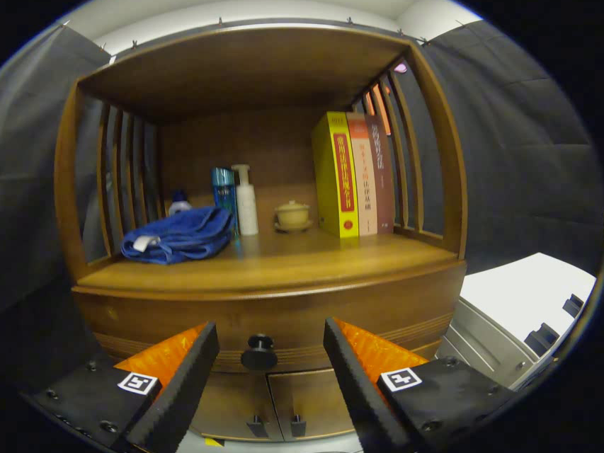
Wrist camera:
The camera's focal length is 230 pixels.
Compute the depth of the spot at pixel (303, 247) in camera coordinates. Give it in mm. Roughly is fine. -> 394 millimetres
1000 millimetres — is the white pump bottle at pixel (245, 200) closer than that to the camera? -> yes
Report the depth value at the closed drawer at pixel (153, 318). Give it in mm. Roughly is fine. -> 218 millimetres
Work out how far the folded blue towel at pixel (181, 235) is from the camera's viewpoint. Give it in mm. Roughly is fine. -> 332 millimetres
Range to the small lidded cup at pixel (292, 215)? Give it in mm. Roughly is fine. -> 517 millimetres
